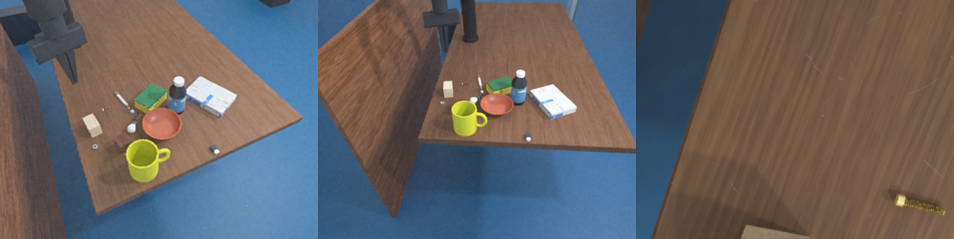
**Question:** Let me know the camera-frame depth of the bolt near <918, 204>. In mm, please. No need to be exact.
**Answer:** around 257mm

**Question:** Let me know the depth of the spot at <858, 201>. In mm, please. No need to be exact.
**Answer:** around 263mm

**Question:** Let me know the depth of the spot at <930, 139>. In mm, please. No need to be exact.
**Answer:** around 258mm

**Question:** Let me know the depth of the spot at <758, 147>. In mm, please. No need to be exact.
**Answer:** around 262mm

